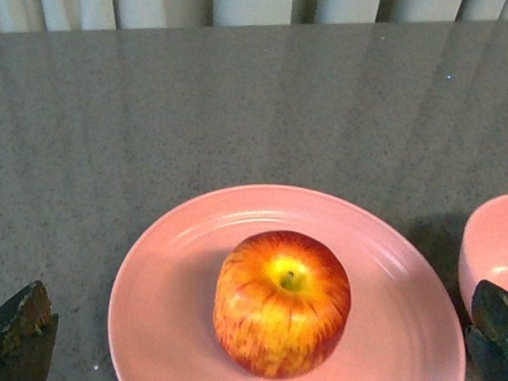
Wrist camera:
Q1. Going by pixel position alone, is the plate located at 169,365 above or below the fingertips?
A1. below

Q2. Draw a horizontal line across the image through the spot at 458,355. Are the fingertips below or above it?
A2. above

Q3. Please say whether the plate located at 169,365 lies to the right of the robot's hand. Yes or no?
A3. no

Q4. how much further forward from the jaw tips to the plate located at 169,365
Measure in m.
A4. 0.112

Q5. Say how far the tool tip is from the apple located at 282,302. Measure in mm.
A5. 139

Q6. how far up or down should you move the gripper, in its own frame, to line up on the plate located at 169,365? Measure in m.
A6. down 0.155

